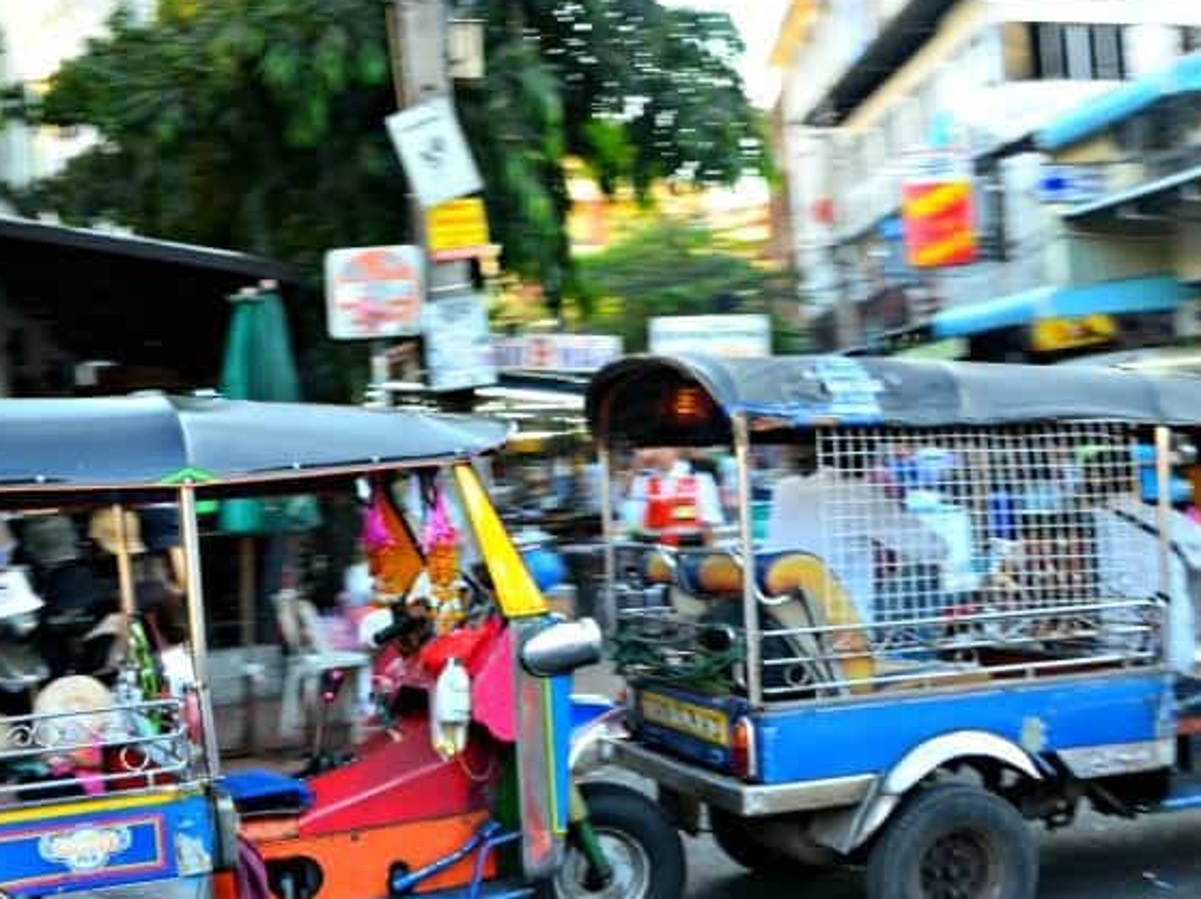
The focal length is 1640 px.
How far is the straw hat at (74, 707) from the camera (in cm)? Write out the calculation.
Endpoints: (33, 711), (114, 711)
Real size ≈ 23.8 cm
Apparent size = 114 - 33 = 81 px
Distance = focal length × real size / apparent size = 1640 × 23.8 / 81 = 481.9 cm
